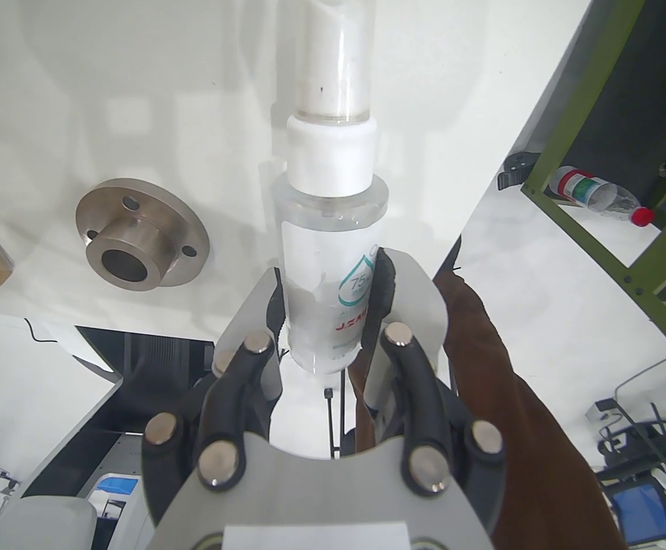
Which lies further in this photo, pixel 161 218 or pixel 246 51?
pixel 161 218

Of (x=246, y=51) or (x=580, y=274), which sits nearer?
(x=246, y=51)

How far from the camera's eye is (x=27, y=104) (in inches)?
3.53

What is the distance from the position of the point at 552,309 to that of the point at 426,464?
55.58 inches

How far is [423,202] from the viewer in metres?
0.12

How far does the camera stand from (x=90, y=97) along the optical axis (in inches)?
3.53

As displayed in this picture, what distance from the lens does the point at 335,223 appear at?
0.09 metres

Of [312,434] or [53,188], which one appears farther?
[312,434]

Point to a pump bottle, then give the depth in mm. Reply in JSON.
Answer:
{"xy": [329, 209], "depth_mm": 87}

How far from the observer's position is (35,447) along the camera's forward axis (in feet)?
6.50

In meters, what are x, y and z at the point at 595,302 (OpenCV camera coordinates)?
(1.112, 0.119, 1.130)

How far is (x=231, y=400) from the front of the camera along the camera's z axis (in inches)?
2.70

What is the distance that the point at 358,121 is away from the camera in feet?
0.25

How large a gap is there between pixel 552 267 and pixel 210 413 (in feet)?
4.02

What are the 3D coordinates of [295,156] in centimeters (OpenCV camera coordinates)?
(-1.2, -3.4, 8.0)

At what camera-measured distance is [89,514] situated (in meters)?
0.36

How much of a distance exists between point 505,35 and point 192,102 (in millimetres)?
103

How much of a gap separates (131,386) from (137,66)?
78.2cm
